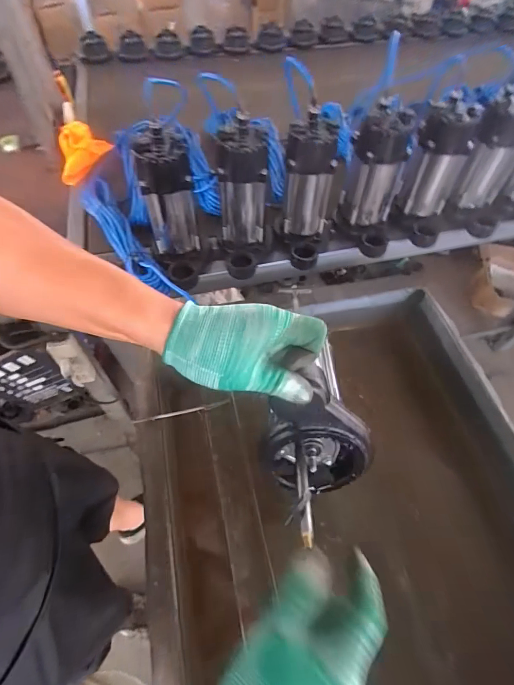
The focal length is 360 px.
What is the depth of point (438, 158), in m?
0.674
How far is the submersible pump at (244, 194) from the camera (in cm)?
66.6
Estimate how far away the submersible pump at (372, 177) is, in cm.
71.1
